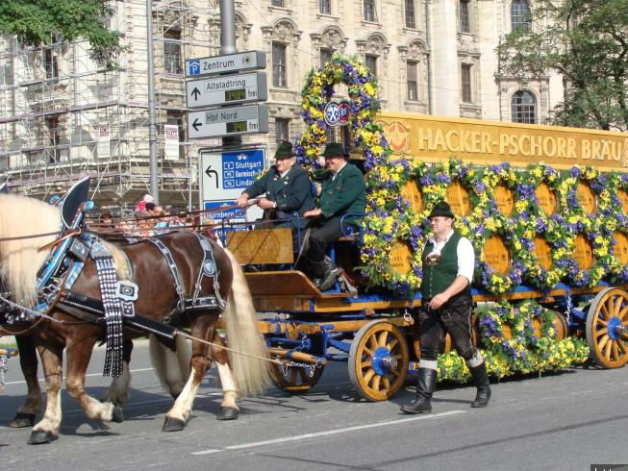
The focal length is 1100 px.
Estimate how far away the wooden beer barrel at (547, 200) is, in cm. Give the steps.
Opposite edges: (537, 185), (555, 212)
True span ≈ 37.2 cm
Span in the image = √((555 − 537)² + (212 − 185)²) = 32 px
Depth = focal length × true span / span in the image = 1100 × 37.2 / 32 = 1278.8 cm
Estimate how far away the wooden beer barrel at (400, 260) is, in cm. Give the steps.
Opposite edges: (400, 241), (400, 274)
True span ≈ 33.3 cm
Span in the image = 274 − 241 = 33 px
Depth = focal length × true span / span in the image = 1100 × 33.3 / 33 = 1110.0 cm
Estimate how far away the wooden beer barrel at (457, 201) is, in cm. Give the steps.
Opposite edges: (450, 184), (467, 215)
True span ≈ 37.9 cm
Span in the image = √((467 − 450)² + (215 − 184)²) = 35 px
Depth = focal length × true span / span in the image = 1100 × 37.9 / 35 = 1191.1 cm
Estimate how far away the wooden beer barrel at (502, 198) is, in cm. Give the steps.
Opposite edges: (500, 183), (509, 216)
True span ≈ 38.0 cm
Span in the image = √((509 − 500)² + (216 − 183)²) = 34 px
Depth = focal length × true span / span in the image = 1100 × 38.0 / 34 = 1229.4 cm
